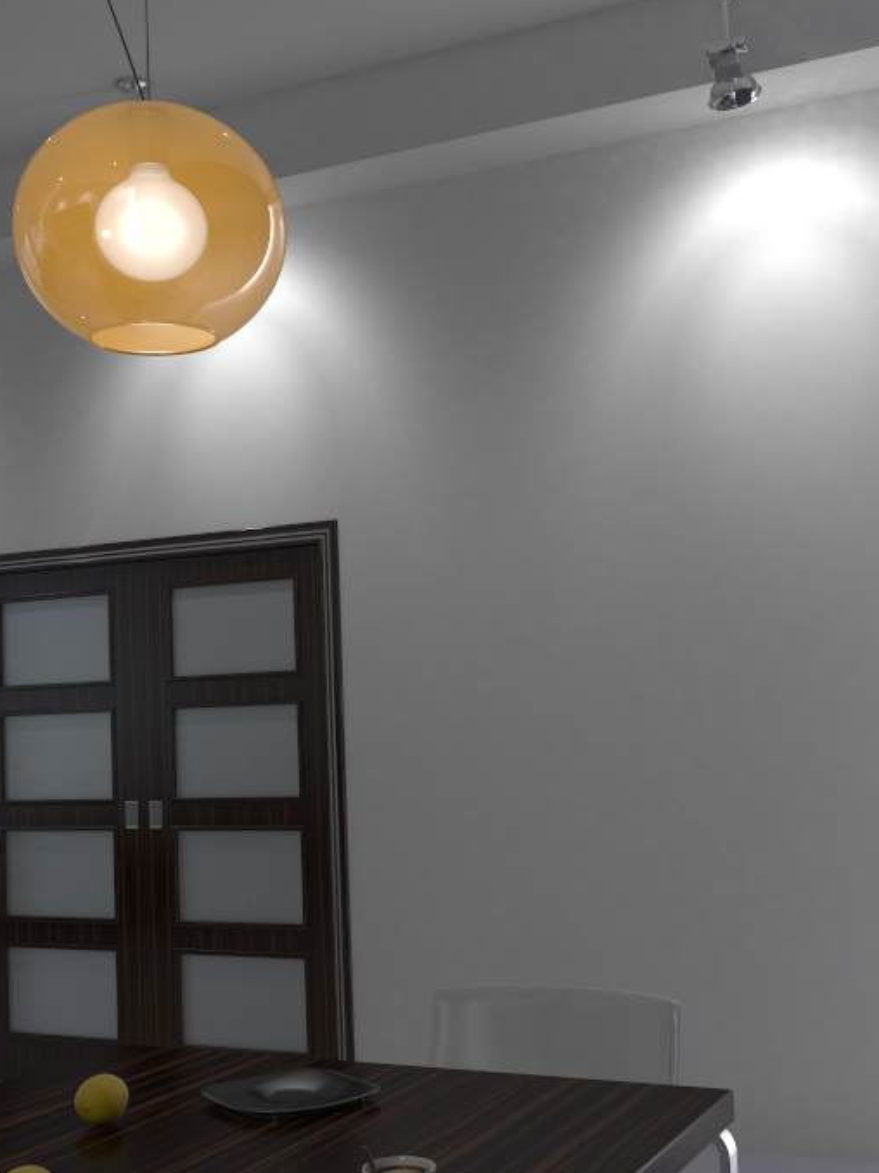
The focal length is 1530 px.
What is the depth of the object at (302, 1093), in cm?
229.5
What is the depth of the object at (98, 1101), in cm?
219.6
